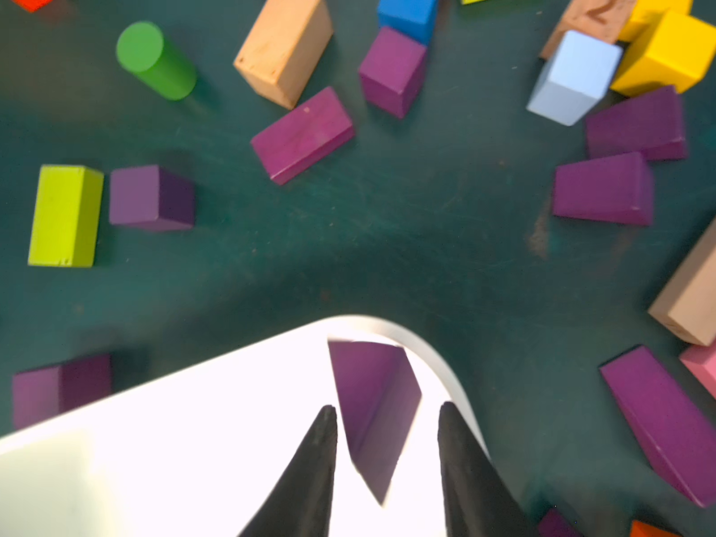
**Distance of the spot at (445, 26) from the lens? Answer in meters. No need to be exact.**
Roughly 0.19m from the viewpoint.

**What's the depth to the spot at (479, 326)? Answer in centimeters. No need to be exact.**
Maybe 18cm.

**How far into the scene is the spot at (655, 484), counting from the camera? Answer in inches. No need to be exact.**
The depth is 6in.

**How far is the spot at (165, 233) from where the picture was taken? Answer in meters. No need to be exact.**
Close to 0.21m.

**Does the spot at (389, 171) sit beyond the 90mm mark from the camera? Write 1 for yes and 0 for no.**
1

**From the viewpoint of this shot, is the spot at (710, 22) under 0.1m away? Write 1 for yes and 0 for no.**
0

